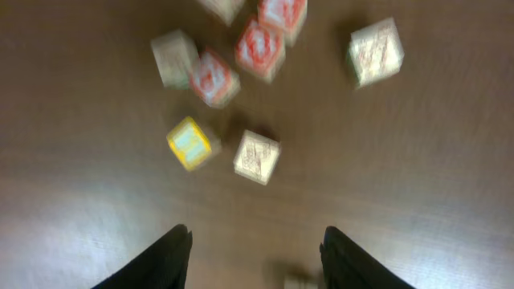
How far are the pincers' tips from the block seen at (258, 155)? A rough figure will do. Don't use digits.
twelve centimetres
